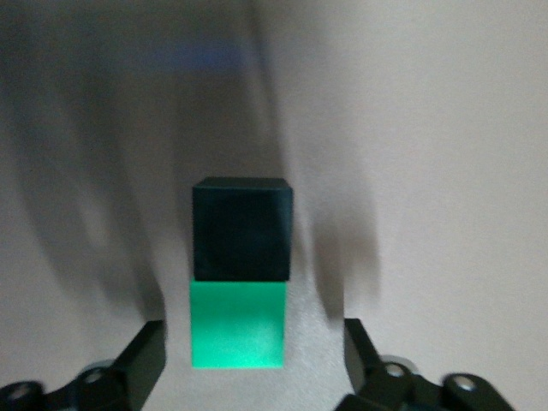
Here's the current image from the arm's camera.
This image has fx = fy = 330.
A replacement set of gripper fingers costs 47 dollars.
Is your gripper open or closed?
It's open.
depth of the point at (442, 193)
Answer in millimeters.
In camera coordinates, the point at (442, 193) has a depth of 155 mm.
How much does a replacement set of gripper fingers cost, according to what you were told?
47 dollars
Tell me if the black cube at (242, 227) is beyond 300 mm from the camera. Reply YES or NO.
NO
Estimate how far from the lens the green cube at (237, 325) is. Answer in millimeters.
Looking through the camera, the green cube at (237, 325) is about 126 mm away.
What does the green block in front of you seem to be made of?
It looks like it's made of smooth plastic.
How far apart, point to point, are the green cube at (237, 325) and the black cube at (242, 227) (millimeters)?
Going straight from the green cube at (237, 325) to the black cube at (242, 227) covers 39 mm.
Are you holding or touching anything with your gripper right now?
No, the gripper isn't holding or touching anything.
